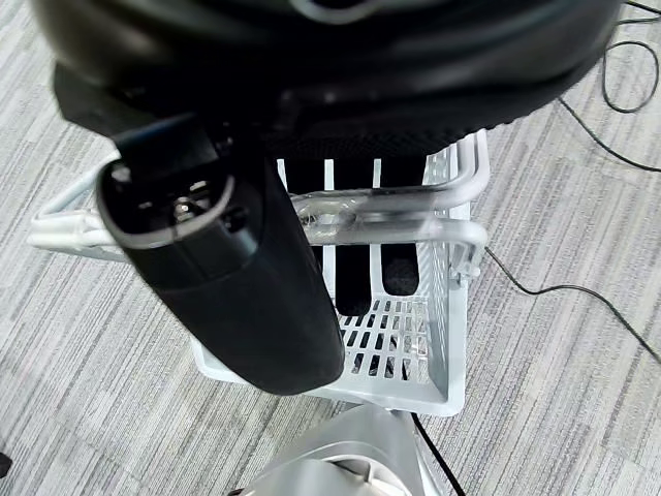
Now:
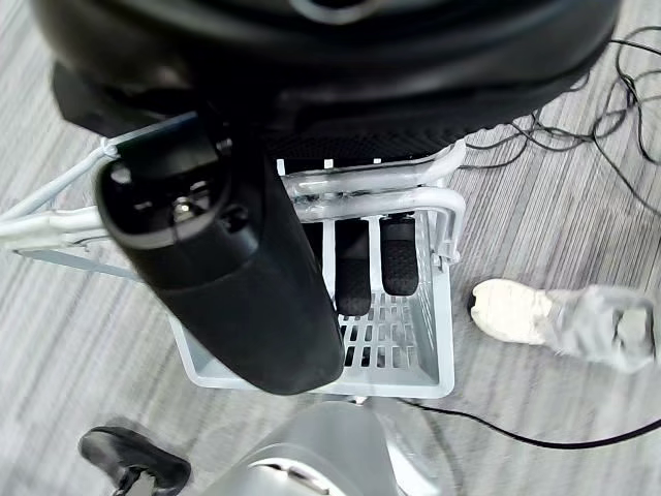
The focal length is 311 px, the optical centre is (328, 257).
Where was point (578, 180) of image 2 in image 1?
[531, 128]
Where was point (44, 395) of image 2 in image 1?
[39, 309]
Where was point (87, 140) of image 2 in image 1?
hidden
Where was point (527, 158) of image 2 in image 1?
hidden
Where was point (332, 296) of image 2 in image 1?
on the gripper
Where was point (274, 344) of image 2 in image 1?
on the gripper
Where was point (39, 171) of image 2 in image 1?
[52, 126]
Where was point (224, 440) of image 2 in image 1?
[178, 356]
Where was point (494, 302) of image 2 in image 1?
hidden
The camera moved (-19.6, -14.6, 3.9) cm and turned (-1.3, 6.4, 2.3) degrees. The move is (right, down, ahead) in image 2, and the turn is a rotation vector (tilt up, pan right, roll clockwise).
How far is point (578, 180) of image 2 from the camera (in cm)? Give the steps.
Match in image 1: (531, 128)
Lens distortion: small
Without the rotation = (531, 128) rotated by (1.3, -6.4, -2.3) degrees = (481, 121)
Shift in x = 481 - 578 = -97 px
Pixels from centre = 481 - 328 = 153 px
Depth = (focal length × move right - pixels from centre × move ahead) / shift = (311 × (-19.6) - 153 × 3.9) / (-97) = (-6095.6 - 596.7) / (-97) = -6692.3 / (-97) = 69.0 cm
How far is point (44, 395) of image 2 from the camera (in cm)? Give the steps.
Match in image 1: (39, 309)
Lens distortion: small
Without the rotation = (39, 309) rotated by (1.3, -6.4, -2.3) degrees = (-29, 321)
Shift in y = 321 - 395 = -74 px
Pixels from centre = 321 - 257 = 64 px
Depth = (focal length × move down - pixels from centre × move ahead) / shift = (311 × (-14.6) - 64 × 3.9) / (-74) = (-4540.6 - 249.6) / (-74) = -4790.2 / (-74) = 64.7 cm
